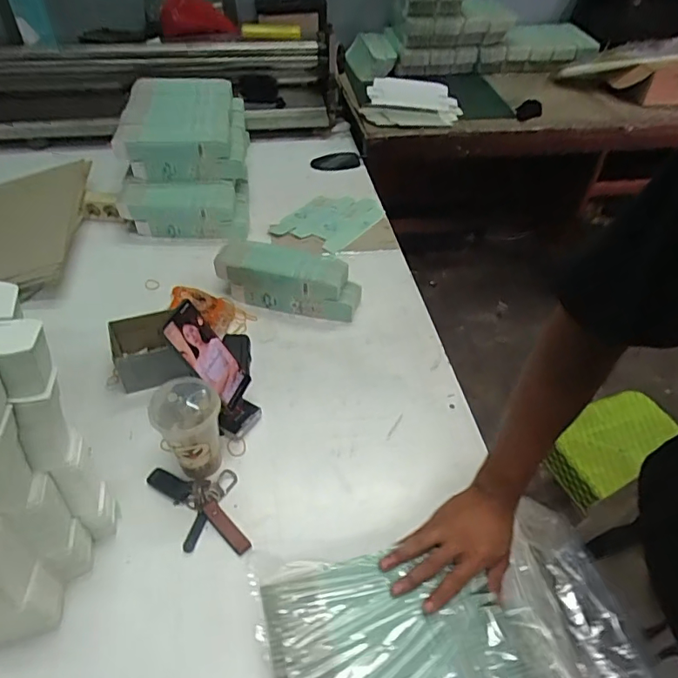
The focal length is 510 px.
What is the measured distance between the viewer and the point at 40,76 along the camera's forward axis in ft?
4.617

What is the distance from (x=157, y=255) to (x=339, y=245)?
41.3cm

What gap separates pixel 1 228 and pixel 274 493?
94.1 centimetres

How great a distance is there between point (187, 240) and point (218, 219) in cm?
10.3

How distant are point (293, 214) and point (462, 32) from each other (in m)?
0.917

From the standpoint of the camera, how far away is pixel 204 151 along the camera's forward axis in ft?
3.657

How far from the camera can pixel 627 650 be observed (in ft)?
1.522

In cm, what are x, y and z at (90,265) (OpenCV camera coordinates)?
(-49.5, -14.5, 102.4)

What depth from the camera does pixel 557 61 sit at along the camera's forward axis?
1.708 m

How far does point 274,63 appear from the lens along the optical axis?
1.530 metres

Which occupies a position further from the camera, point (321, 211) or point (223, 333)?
point (321, 211)

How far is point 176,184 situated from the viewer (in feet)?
3.687

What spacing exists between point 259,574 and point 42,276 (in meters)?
0.737

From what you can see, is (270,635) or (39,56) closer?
(270,635)

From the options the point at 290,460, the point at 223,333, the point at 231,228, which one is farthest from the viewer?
the point at 231,228

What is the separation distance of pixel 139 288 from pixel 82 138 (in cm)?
72.3

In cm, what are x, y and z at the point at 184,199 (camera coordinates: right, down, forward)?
(-32.9, -29.7, 109.8)

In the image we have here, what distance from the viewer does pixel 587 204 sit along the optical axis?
1.704 m

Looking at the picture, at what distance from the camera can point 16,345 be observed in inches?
16.73

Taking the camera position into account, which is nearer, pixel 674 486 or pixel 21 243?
pixel 674 486

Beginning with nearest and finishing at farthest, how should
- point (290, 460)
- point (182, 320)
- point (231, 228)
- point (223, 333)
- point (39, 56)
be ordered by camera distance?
point (182, 320)
point (290, 460)
point (223, 333)
point (231, 228)
point (39, 56)

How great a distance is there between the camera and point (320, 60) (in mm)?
1383

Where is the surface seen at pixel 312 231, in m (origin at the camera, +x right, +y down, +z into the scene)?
(-0.062, -0.253, 1.206)
